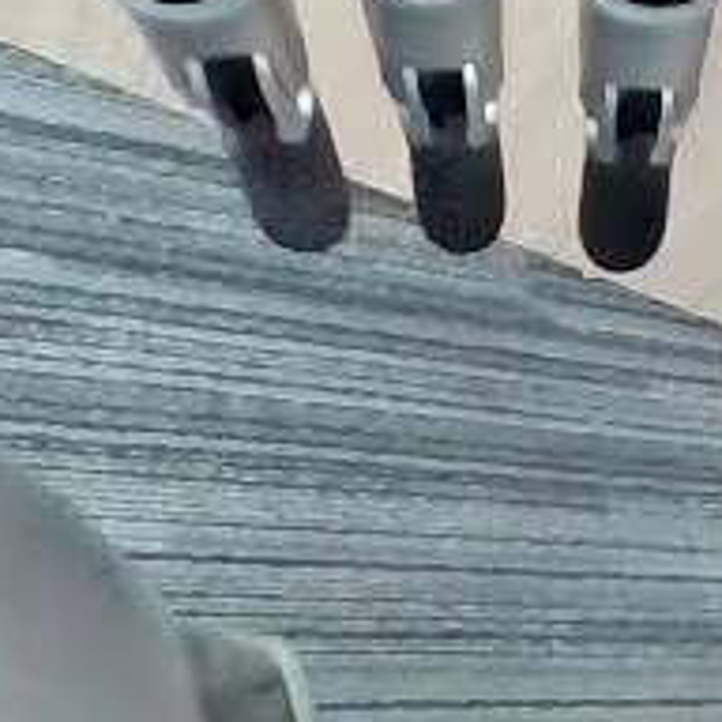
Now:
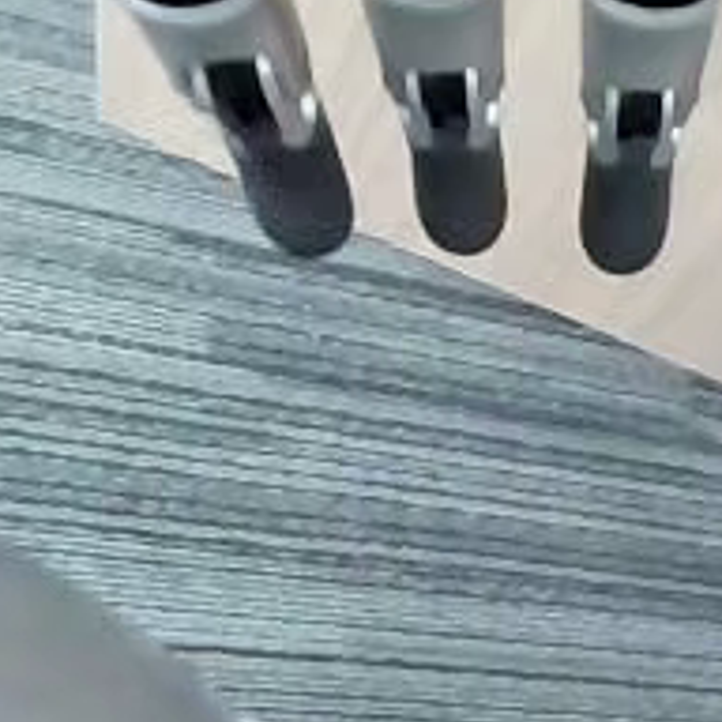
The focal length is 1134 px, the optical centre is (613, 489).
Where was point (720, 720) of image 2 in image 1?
[568, 603]
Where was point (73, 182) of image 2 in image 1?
out of view
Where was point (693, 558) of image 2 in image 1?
[536, 442]
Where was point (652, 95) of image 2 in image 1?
on the gripper
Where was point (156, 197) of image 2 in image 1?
out of view
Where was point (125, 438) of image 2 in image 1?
out of view
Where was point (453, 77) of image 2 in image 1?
on the gripper
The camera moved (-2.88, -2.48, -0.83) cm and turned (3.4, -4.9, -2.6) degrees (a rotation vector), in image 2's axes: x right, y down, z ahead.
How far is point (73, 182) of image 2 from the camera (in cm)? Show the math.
In image 1: out of view, so can't triangulate
Depth by eye ≈ 49.5 cm
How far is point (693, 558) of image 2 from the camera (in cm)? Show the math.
In image 1: (536, 442)
Lens distortion: small
Without the rotation = (536, 442) rotated by (-3.4, 4.9, 2.6) degrees = (634, 508)
Parallax in x = 634 − 693 = -59 px
Pixels from centre = 634 − 613 = 21 px
Depth = (focal length × move right − pixels from centre × move ahead) / parallax = (1134 × (-2.88) − 21 × (-0.83)) / (-59) = (-3265.92 − (-17.43)) / (-59) = -3248.49 / (-59) = 55.1 cm
